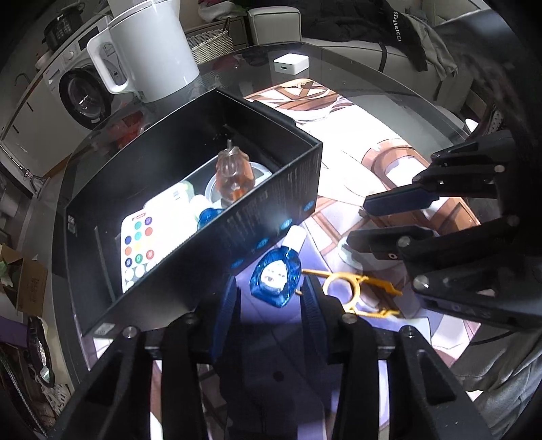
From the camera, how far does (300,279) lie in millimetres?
145

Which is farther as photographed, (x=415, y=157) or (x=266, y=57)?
(x=266, y=57)

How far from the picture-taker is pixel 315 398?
105 mm

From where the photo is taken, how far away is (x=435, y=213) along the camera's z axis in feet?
0.501

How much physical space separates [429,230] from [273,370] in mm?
132

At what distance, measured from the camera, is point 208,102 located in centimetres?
15.3

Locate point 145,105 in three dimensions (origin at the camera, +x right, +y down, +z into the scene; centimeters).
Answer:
(-26.5, -25.6, 33.1)

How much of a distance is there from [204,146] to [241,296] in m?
0.142

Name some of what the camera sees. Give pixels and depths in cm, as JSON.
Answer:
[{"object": "color-dotted remote", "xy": [139, 250], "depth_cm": 13.6}, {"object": "amber bottle", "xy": [234, 176], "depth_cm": 13.0}, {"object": "printed mat", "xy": [356, 142], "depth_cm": 19.9}, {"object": "blue eye-drop bottle", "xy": [276, 276], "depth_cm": 13.0}, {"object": "black box", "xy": [271, 200], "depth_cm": 10.7}]

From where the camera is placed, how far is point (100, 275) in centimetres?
12.3

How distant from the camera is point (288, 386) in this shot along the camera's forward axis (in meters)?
0.112

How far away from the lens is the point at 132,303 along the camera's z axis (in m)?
0.084

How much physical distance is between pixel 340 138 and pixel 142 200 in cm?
21.5

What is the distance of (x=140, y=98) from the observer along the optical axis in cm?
33.1

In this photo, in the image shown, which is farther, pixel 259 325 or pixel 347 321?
pixel 259 325

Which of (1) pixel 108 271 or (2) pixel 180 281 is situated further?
(1) pixel 108 271

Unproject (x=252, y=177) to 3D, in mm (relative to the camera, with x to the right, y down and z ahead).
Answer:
(-11, -32, 137)

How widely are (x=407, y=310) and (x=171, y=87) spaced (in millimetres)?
497
